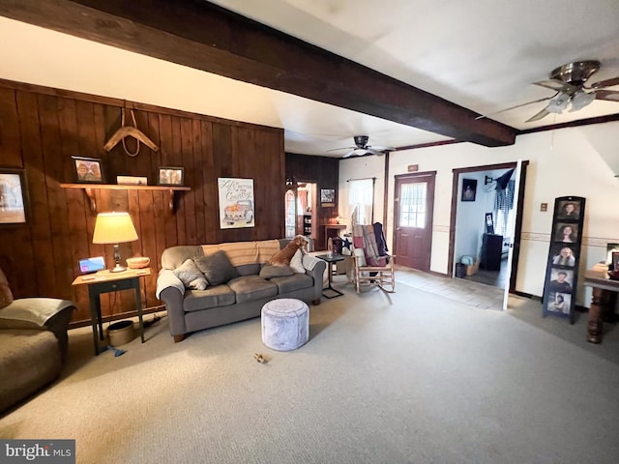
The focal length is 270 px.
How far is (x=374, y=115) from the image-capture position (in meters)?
2.68

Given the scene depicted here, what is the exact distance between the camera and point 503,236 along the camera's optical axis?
6035mm

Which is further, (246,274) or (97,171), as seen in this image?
(246,274)

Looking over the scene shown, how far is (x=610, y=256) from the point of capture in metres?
3.03

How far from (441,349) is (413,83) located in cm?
259

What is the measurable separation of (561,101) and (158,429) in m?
3.98

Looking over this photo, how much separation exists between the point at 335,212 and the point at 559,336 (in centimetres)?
538

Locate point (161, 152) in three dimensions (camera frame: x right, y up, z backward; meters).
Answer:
(-1.89, 1.01, -3.38)

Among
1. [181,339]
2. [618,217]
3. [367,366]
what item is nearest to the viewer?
[367,366]

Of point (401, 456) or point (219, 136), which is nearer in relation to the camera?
point (401, 456)

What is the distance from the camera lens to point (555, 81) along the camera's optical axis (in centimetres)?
217

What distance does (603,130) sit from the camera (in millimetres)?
3400

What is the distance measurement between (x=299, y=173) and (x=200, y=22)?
5.41 meters

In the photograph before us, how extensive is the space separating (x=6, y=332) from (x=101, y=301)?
3.62 feet

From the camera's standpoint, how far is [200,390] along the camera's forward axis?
2088 mm

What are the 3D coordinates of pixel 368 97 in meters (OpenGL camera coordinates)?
(0.50, 1.14, -2.25)

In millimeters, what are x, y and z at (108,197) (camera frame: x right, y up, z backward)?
(-2359, 404, -3131)

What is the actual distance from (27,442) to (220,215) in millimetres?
2749

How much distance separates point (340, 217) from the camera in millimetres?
7551

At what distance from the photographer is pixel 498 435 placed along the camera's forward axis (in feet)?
5.57

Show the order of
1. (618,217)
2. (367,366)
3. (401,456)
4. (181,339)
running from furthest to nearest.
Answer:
(618,217) → (181,339) → (367,366) → (401,456)

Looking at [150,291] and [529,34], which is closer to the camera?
[529,34]

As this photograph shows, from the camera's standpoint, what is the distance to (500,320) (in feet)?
10.9
